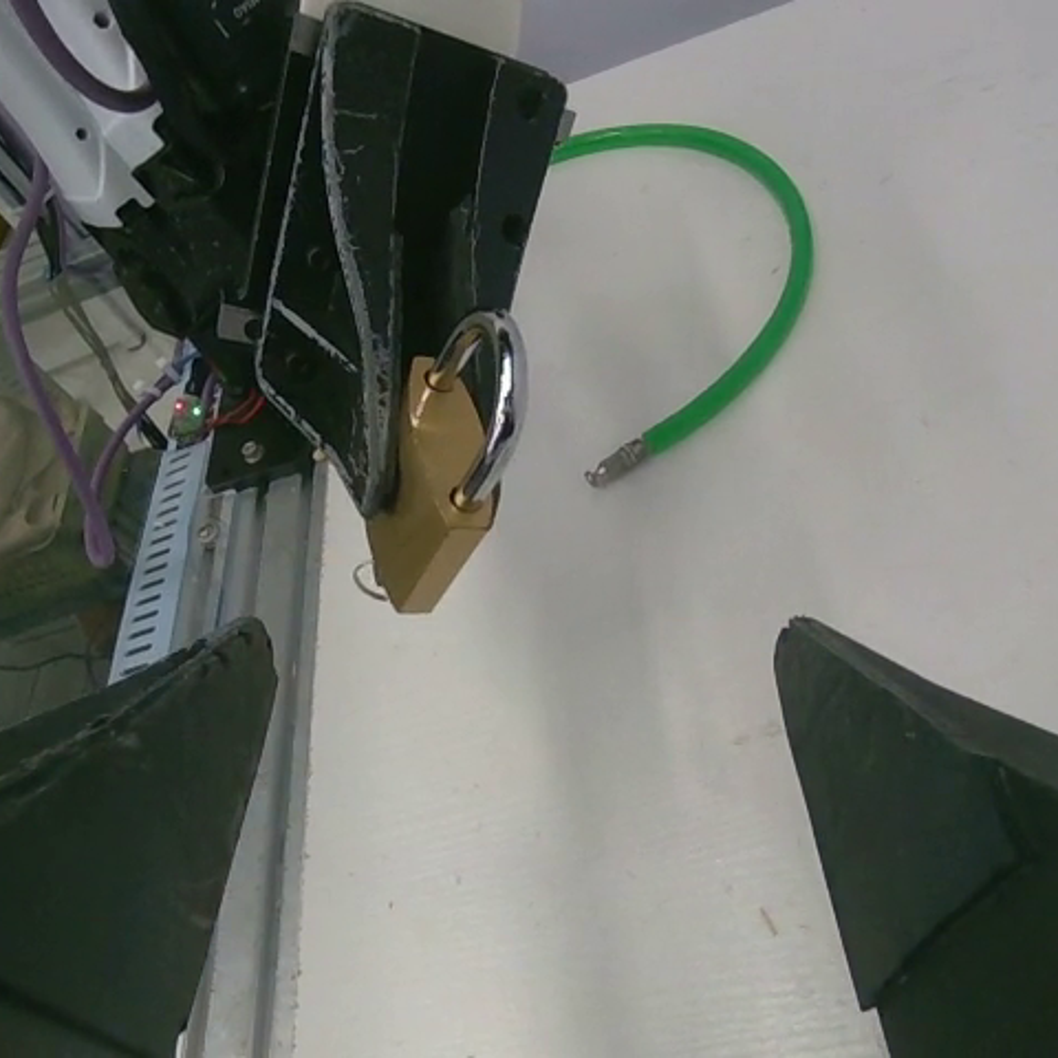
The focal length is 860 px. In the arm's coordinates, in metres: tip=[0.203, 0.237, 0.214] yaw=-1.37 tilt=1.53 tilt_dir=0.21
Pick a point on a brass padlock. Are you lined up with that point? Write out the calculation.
Brass padlock: at (455, 457)
Going straight down, the gripper lands at: (705, 912)
Offset right in the picture ≈ -0.019 m
Offset up in the picture ≈ 0.051 m
Picture right, in the arm's axes = (cos(yaw), sin(yaw)) = (cos(-1.37), sin(-1.37)) = (0.199, -0.980)
Picture up, in the arm's axes = (-sin(yaw), cos(yaw)) = (0.980, 0.199)
Move = offset right × picture right + offset up × picture up = -0.019 × (0.199, -0.980) + 0.051 × (0.980, 0.199) = (0.046, 0.029) m
New position = tip + move = (0.203, 0.237) + (0.046, 0.029) = (0.249, 0.266) m
Distance to move = √(0.046² + 0.029²) = 0.054 m
Lined up (within 0.02 m)? 0.054 ≥ 0.02, so no
